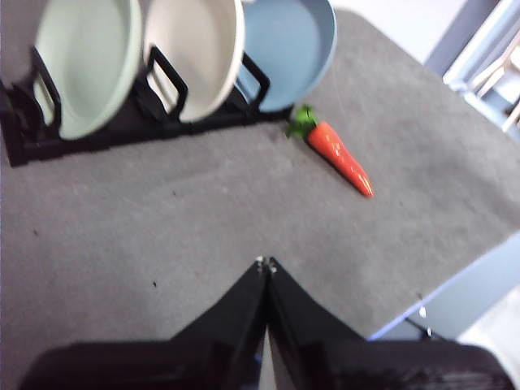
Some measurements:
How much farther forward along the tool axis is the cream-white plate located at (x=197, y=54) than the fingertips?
42 cm
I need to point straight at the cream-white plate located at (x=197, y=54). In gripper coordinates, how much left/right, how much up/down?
9 cm to the left and 7 cm up
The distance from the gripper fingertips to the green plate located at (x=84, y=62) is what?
42 cm
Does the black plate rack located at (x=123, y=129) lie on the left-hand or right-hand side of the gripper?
Left
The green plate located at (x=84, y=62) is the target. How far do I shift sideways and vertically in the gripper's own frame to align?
21 cm to the left and 7 cm up
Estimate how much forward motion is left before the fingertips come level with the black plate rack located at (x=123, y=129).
35 cm
